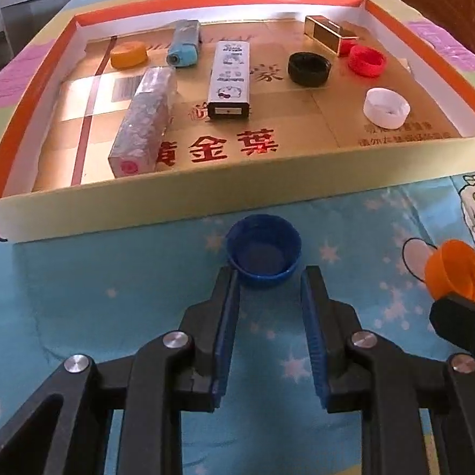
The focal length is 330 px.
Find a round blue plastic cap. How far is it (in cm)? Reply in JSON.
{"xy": [265, 246], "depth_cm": 13.8}
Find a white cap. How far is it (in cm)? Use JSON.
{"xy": [384, 108], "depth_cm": 20.6}
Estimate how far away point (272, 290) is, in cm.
12.8
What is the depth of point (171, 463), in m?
0.043
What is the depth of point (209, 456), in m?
0.083
